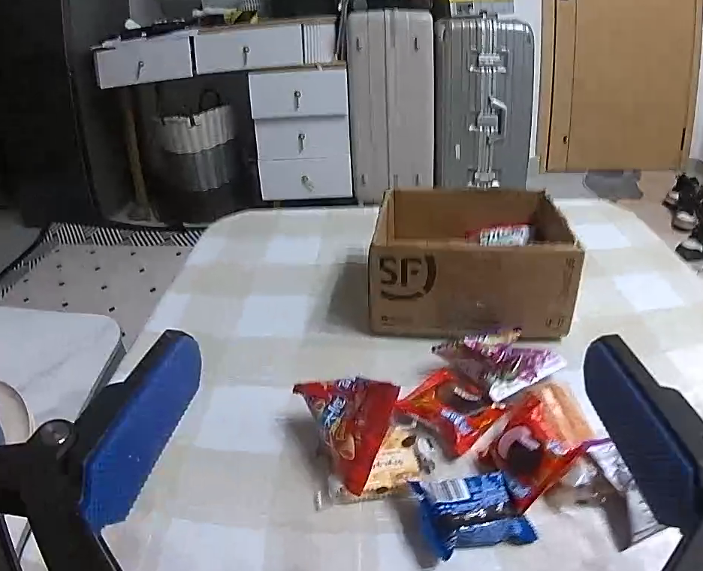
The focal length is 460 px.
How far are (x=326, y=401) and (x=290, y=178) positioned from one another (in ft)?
5.55

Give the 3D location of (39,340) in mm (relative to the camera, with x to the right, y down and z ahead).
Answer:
(-589, 132, 728)

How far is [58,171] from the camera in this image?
6.140 feet

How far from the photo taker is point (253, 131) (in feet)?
6.51

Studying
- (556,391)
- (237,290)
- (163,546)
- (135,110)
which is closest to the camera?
(163,546)

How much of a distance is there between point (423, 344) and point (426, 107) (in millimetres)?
1465

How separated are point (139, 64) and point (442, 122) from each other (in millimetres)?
1348

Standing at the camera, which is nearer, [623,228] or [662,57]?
[623,228]

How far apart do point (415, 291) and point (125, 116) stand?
2018 millimetres

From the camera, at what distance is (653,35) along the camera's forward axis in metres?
1.98

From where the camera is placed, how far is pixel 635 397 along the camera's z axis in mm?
83

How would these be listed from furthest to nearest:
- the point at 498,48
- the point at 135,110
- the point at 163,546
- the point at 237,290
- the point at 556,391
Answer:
1. the point at 135,110
2. the point at 498,48
3. the point at 237,290
4. the point at 556,391
5. the point at 163,546

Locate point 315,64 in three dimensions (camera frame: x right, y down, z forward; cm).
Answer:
(-16.0, -88.0, 171.0)

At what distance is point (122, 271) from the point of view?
5.811 feet

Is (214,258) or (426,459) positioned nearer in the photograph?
(426,459)

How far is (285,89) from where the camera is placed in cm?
174.8

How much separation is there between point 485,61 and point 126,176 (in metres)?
1.86

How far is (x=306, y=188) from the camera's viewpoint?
199.6 cm

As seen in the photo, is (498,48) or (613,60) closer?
(498,48)

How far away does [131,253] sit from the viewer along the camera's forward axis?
6.221 feet

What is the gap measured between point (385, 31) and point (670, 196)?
170.5 cm

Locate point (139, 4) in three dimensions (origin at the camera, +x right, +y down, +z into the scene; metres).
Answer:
(-1.192, -1.428, 1.954)

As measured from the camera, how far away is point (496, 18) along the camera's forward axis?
157.4 cm
